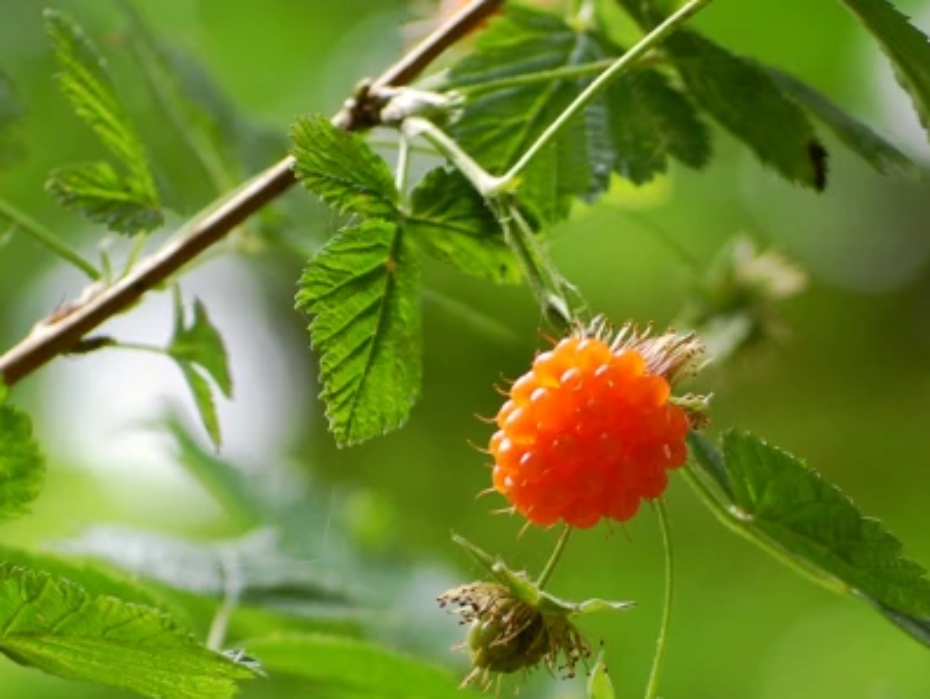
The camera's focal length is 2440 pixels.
- spatial distance the red-orange fruit at pixel 587,435 to the point at 494,248: 0.8 inches
- camera depth of the red-orange fruit at pixel 587,435: 8.4 inches
- measured depth of the point at 524,590: 9.0 inches
- the point at 494,248 distance to camera: 8.7 inches
- distance from camera to the point at 372,396: 8.7 inches
- viewer distance to the point at 606,471: 8.4 inches
- distance the point at 606,471 to the point at 372,396: 0.9 inches
